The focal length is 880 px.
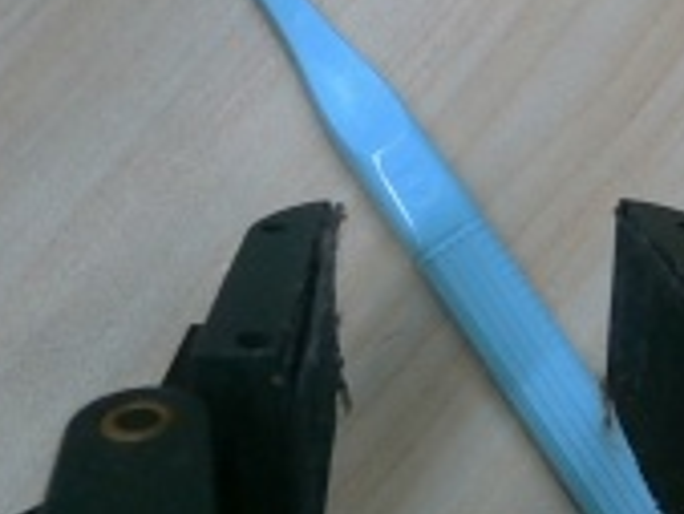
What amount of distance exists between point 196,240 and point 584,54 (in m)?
0.07

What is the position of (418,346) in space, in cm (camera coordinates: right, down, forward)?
(1.2, 1.4, 13.5)

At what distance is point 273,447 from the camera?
0.239 feet

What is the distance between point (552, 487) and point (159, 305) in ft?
0.21

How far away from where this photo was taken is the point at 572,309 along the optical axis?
5.31 inches

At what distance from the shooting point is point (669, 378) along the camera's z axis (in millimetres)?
85

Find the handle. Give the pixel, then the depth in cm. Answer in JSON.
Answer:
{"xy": [503, 289], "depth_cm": 13.2}

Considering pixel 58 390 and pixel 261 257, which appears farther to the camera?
pixel 58 390

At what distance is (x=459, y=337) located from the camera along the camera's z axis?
5.31 inches

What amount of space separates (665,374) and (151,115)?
90 millimetres

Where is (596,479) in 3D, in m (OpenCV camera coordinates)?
(0.038, 0.033, 0.128)

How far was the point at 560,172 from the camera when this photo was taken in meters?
0.14

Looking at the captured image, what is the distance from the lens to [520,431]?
0.13 metres

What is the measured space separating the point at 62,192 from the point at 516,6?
0.257 ft

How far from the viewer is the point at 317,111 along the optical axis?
0.455ft

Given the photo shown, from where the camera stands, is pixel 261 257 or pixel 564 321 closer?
pixel 261 257

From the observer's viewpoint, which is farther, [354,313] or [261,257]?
[354,313]

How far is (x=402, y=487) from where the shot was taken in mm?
132
